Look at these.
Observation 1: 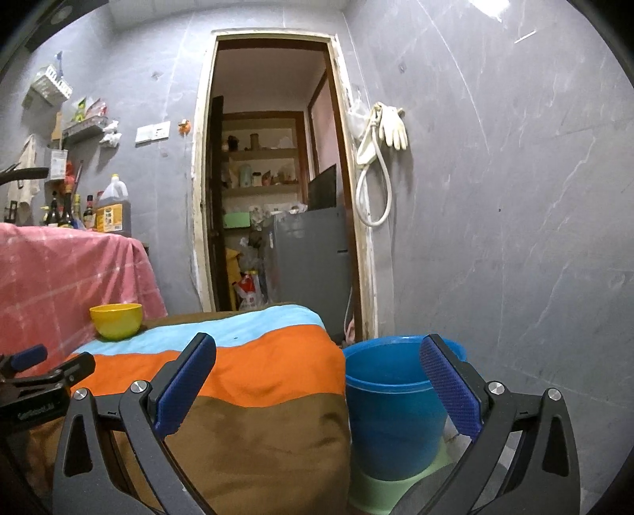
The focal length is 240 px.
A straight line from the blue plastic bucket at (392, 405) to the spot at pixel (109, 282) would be 72.9cm long.
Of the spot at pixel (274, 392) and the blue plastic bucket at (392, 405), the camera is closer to the spot at pixel (274, 392).
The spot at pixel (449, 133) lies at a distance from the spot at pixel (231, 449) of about 91.3cm.
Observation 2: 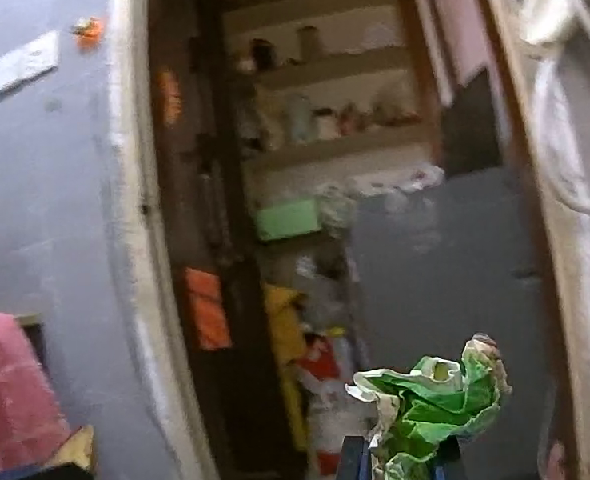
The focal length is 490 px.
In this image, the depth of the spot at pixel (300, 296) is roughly 176.2cm.
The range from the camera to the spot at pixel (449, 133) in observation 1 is 62.4cm.
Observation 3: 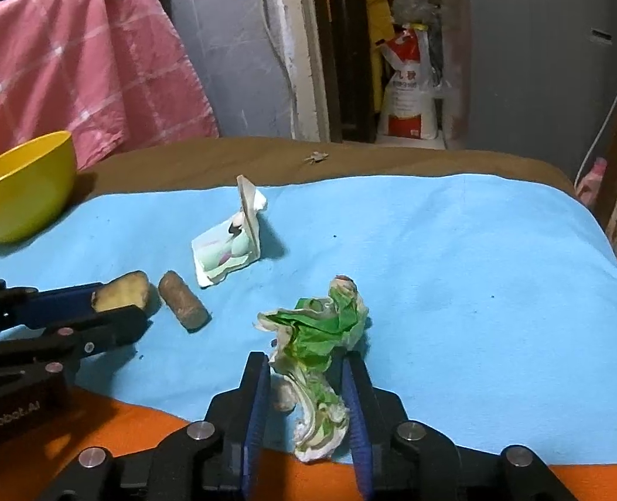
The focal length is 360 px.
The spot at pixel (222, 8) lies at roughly 53.7cm from the camera.
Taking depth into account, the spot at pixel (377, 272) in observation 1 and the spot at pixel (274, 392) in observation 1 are 91.8cm apart.
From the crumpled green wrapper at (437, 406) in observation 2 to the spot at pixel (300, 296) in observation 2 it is 166.2cm.
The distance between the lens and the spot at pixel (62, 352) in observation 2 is 80.8cm.
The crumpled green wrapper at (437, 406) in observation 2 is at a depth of 10.8cm.
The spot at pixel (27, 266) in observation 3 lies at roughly 21.6cm from the camera.
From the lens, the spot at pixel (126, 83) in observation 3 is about 44.9cm away.
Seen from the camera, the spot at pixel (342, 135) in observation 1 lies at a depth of 111.2cm.
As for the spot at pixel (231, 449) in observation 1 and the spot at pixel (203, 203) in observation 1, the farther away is the spot at pixel (203, 203) in observation 1.
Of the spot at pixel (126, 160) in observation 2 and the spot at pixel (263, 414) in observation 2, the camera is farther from the spot at pixel (263, 414) in observation 2.
